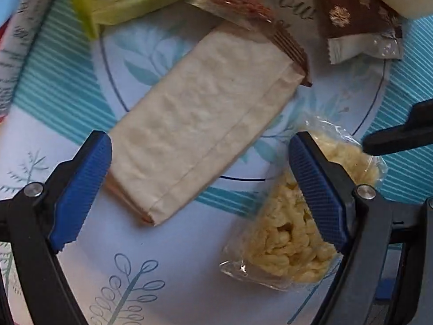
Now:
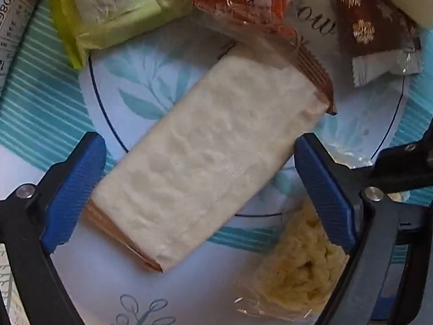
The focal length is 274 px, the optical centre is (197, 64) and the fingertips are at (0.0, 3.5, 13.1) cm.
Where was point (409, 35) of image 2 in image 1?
[390, 23]
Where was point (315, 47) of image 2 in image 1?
[295, 29]
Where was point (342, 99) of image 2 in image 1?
[320, 75]
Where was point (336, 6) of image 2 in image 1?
out of view
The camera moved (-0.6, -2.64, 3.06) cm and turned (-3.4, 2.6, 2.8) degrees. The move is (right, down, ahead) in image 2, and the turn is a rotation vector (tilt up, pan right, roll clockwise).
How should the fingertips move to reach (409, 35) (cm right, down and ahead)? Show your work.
In image 1: (390, 23)
Lens distortion: too large to triangulate
Estimated depth ≈ 13.5 cm
Right of the camera ≈ 13.6 cm
Down from the camera ≈ -1.9 cm
Offset = (right, down, depth) − fingertips = (13.6, -1.9, 13.5) − (0.0, 3.5, 13.1) = (13.6, -5.4, 0.4) cm
Would the fingertips close on that exact spot? no
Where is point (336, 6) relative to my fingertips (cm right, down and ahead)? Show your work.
In image 1: out of view, so can't triangulate
Estimated depth ≈ 13.4 cm
Right of the camera ≈ 7.7 cm
Down from the camera ≈ -3.2 cm
Offset = (right, down, depth) − fingertips = (7.7, -3.2, 13.4) − (0.0, 3.5, 13.1) = (7.7, -6.7, 0.3) cm
Would the fingertips close on that exact spot? no
